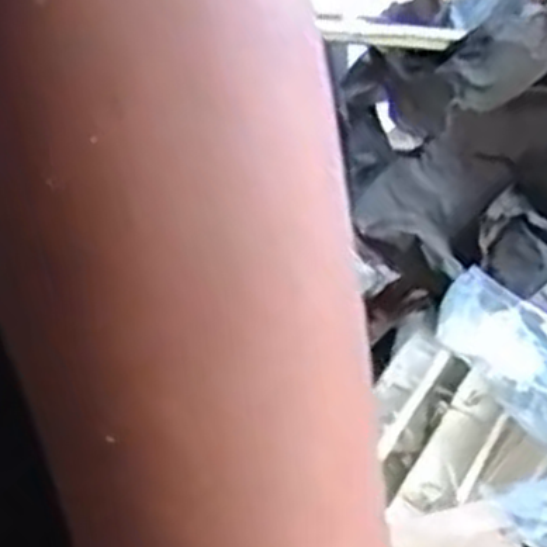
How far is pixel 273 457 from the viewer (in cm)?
18.9

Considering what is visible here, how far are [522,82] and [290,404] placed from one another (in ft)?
1.477

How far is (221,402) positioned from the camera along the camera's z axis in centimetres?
18.6

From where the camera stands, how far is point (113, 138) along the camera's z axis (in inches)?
7.25

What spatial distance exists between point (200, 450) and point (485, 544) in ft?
0.842

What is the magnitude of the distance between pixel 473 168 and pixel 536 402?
17.3 centimetres

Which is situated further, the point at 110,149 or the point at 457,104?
the point at 457,104

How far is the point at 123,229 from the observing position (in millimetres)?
184

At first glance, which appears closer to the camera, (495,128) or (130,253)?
(130,253)

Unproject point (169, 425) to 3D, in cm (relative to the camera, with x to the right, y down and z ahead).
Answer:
(-1.8, 2.6, 18.6)

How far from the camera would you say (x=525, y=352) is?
1.694ft

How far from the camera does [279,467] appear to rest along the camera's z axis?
7.42 inches

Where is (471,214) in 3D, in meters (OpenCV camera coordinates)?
(0.113, -0.033, 0.630)

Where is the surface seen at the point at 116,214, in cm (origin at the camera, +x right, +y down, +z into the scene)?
(-2.6, -0.9, 18.4)

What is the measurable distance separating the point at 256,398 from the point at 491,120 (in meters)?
0.472

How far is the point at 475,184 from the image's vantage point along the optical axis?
2.091 feet

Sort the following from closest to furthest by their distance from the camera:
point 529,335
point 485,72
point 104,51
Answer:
point 104,51, point 529,335, point 485,72

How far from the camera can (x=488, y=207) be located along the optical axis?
24.14 inches

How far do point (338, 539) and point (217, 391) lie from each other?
0.033 m

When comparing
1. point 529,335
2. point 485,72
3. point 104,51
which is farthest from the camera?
point 485,72

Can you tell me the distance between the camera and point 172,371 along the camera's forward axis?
0.607 feet

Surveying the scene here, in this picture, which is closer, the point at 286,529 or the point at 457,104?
the point at 286,529

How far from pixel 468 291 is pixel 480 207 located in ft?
0.462
